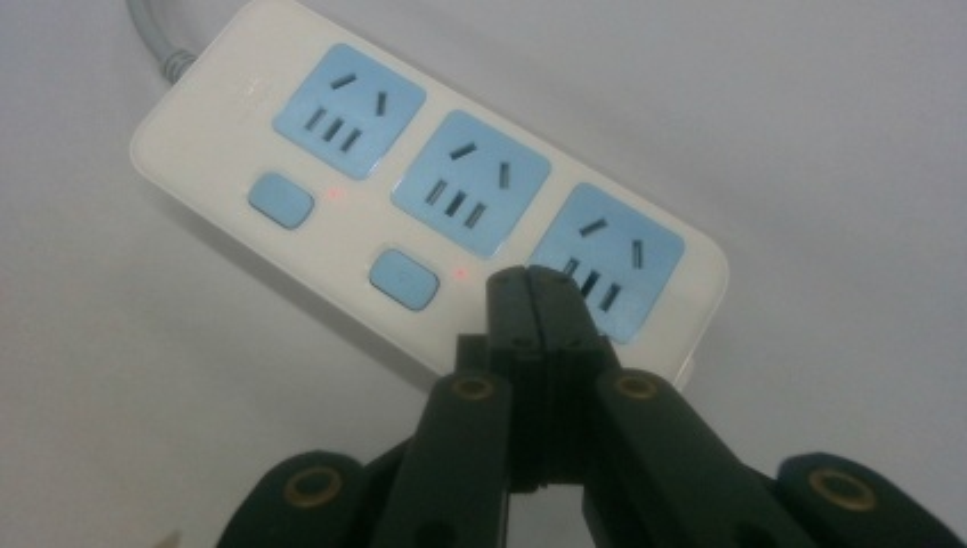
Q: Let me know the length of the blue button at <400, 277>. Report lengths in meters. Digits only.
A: 0.018
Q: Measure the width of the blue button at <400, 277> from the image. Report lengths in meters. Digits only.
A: 0.010
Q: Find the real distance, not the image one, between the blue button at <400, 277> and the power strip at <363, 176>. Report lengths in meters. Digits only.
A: 0.031
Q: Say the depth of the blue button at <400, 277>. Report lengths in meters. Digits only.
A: 0.132
